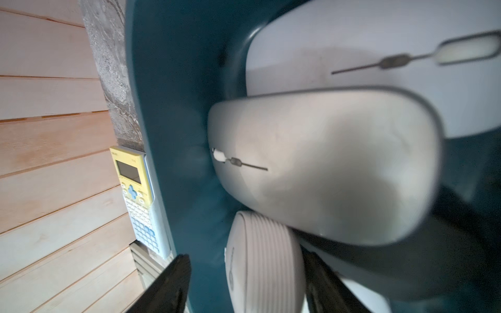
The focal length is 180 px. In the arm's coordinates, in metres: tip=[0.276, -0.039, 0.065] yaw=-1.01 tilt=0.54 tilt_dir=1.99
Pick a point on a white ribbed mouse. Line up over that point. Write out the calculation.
White ribbed mouse: pixel (263, 260)
Going straight down, the gripper lands at: (246, 259)
Offset right in the image: about 0.011 m
Offset up in the image: about 0.008 m
Image right, in the arm's axes = (cos(yaw), sin(yaw)) = (cos(-1.01), sin(-1.01)) = (0.532, -0.847)
Image up, in the arm's axes = (-sin(yaw), cos(yaw)) = (0.847, 0.532)
Move = offset right * image right + offset up * image up = 0.011 * (0.532, -0.847) + 0.008 * (0.847, 0.532) = (0.013, -0.005) m
Goal = tip + move = (0.276, -0.039) + (0.013, -0.005) = (0.289, -0.044) m
Distance to move = sqrt(0.013^2 + (-0.005)^2) = 0.014 m
Already lined up (within 0.02 m)? 0.014 < 0.02, so yes
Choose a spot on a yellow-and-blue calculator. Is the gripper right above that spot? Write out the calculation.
Yellow-and-blue calculator: pixel (136, 195)
Going straight down, the gripper lands at: (246, 259)
Offset right in the image: about -0.207 m
Offset up in the image: about -0.055 m, ignoring height (the point only appears above the landing spot because of the viewpoint)
Image right, in the arm's axes = (cos(yaw), sin(yaw)) = (cos(-1.01), sin(-1.01)) = (0.532, -0.847)
Image up, in the arm's axes = (-sin(yaw), cos(yaw)) = (0.847, 0.532)
Move = offset right * image right + offset up * image up = -0.207 * (0.532, -0.847) + (-0.055) * (0.847, 0.532) = (-0.157, 0.146) m
Goal = tip + move = (0.276, -0.039) + (-0.157, 0.146) = (0.119, 0.107) m
Distance to move = sqrt((-0.157)^2 + 0.146^2) = 0.214 m
Lined up (within 0.02 m)? 0.214 >= 0.02, so no
